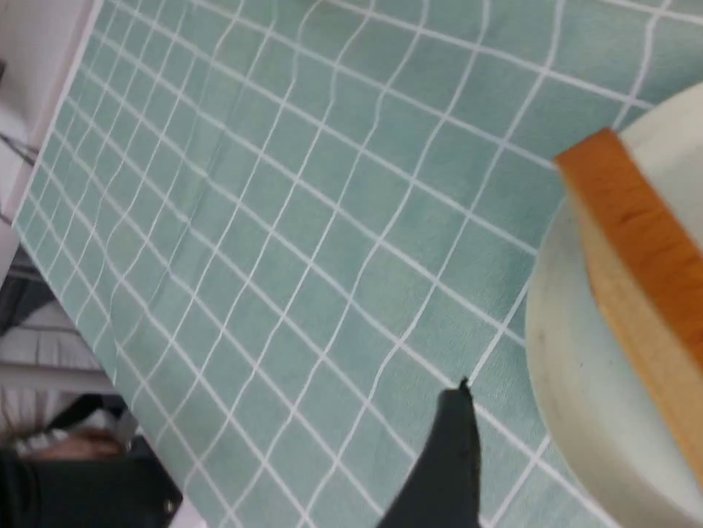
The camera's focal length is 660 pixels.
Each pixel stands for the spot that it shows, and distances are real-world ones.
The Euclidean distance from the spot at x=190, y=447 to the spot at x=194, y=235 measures 16 centimeters.
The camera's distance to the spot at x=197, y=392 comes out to 48 centimeters.
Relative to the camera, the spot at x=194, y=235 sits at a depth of 53 centimeters.
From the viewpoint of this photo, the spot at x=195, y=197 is 54 centimeters away.
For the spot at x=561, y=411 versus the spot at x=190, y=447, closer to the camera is the spot at x=561, y=411.
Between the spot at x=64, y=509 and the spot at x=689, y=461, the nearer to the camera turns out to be the spot at x=689, y=461.
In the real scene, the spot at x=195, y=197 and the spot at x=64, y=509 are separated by 24 centimeters, point to point.
